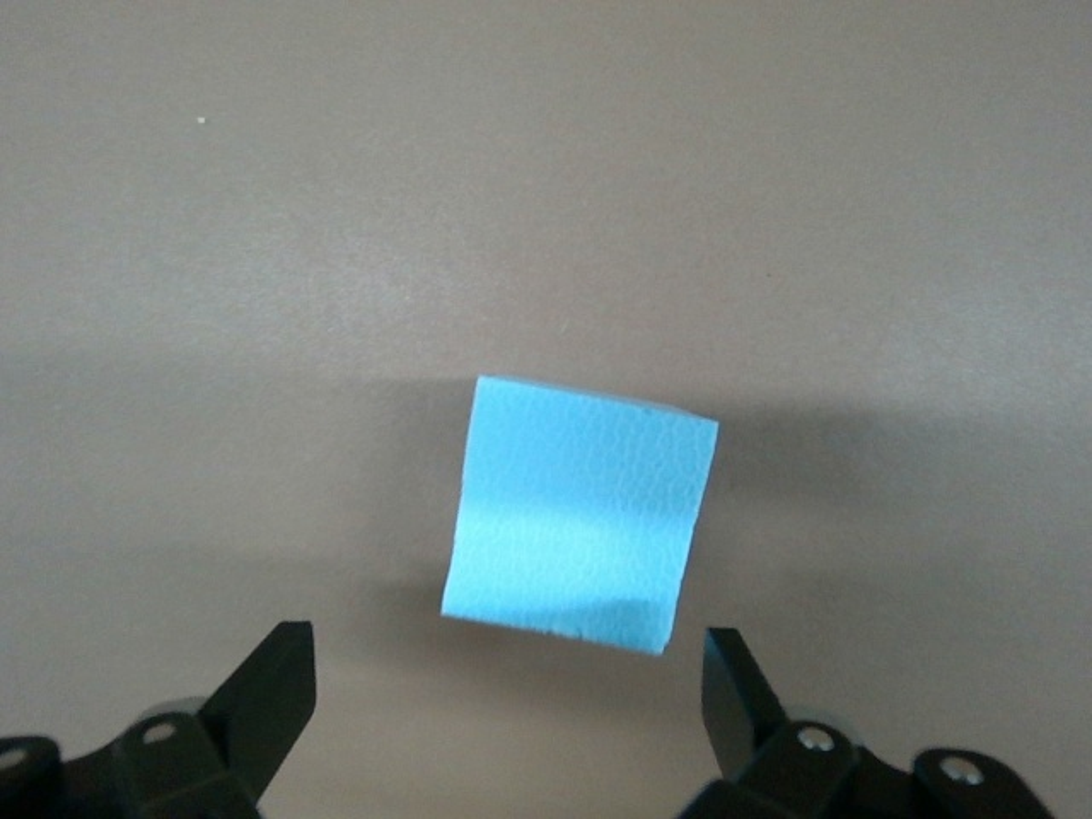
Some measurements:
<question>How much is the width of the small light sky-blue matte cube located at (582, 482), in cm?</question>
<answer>Around 5.1 centimeters.</answer>
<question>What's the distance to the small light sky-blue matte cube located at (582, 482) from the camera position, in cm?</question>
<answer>Around 14.6 centimeters.</answer>
